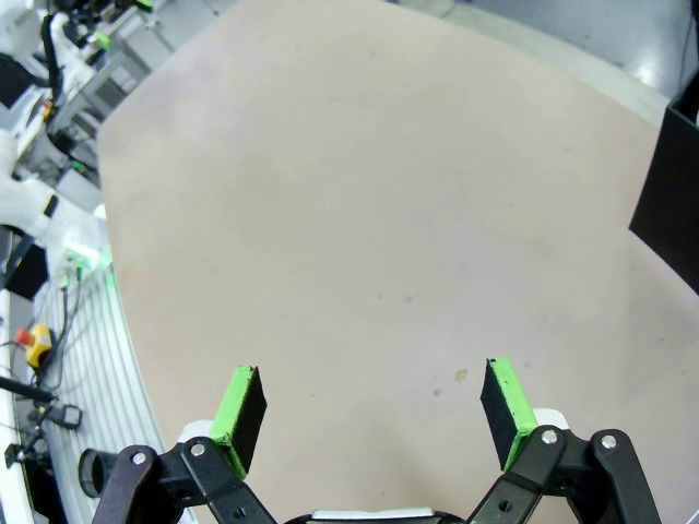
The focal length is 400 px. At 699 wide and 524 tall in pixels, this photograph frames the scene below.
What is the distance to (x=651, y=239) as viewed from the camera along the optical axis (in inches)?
9.95

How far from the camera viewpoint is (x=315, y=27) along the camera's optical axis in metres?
0.593

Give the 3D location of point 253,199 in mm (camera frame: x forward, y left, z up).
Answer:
(460, 115, 86)

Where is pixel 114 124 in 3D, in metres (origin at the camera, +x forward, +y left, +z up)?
(0.783, 0.560, 0.347)

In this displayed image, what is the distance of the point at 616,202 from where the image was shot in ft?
0.947

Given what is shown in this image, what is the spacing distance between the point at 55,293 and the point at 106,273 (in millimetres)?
242

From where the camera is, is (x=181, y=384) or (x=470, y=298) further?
(x=181, y=384)

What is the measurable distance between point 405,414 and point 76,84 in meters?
2.293

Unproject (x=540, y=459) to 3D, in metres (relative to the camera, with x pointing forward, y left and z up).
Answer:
(0.079, -0.045, -0.044)

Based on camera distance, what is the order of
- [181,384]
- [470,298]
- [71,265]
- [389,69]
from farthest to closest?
[71,265], [389,69], [181,384], [470,298]

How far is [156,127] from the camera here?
0.668 meters

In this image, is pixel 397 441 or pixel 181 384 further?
pixel 181 384

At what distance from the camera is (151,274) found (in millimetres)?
488

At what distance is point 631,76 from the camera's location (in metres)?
1.243

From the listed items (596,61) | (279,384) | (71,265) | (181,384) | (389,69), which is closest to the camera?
(279,384)

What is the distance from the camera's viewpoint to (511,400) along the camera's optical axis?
10.5 centimetres

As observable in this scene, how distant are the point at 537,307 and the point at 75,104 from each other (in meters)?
2.288

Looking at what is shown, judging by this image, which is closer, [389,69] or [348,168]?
[348,168]

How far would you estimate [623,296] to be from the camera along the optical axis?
259 mm

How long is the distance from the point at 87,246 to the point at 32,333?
271 mm

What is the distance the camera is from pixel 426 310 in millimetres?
322

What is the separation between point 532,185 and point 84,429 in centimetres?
86.0

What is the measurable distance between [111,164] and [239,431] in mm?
792
